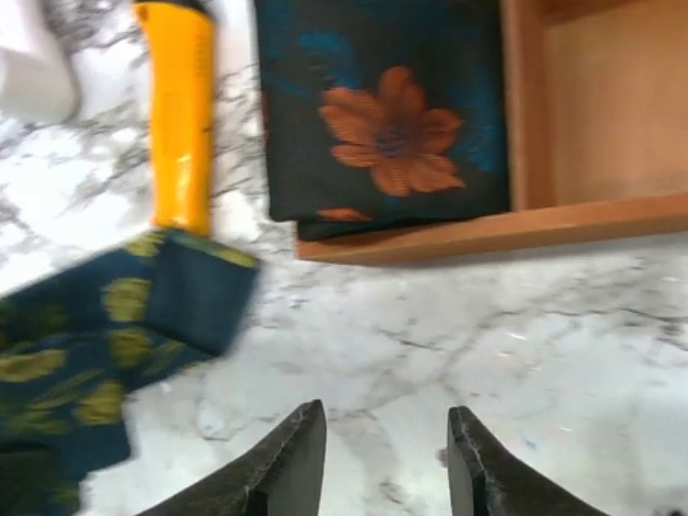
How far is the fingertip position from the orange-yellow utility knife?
24.8 cm
